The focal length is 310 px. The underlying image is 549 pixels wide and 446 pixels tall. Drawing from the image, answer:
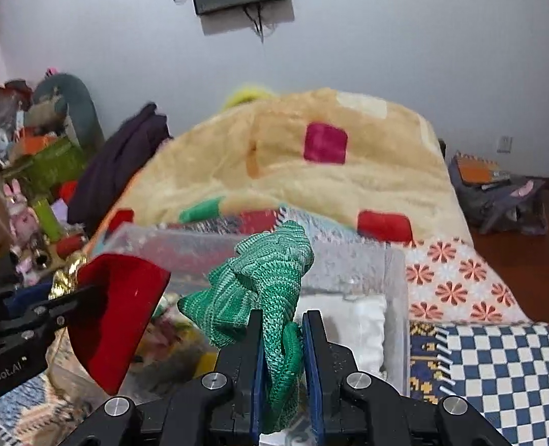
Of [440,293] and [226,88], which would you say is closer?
[440,293]

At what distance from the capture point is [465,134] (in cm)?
129.2

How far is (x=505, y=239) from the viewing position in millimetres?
1068

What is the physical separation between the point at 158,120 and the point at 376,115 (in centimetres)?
64.7

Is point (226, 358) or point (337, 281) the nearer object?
point (226, 358)

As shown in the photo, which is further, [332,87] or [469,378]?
[332,87]

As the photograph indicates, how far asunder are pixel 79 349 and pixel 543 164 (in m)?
1.981

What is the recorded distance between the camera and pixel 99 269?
0.545ft

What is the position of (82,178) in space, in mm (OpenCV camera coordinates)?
(-557, -139, 785)

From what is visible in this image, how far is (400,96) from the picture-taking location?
4.166 ft

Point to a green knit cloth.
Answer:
[259,284]

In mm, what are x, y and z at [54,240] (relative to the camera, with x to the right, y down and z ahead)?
(-770, 47, 902)

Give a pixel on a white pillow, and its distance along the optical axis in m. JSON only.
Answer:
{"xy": [351, 320], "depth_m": 0.205}

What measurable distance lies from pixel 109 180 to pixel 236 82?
0.862 meters

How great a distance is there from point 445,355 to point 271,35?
1374mm

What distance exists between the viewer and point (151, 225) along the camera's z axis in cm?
60.0

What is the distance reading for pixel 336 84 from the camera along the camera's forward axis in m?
1.296

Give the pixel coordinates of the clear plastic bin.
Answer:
(397, 314)

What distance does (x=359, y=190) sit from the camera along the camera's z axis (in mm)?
528

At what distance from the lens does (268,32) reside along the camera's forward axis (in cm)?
120.1
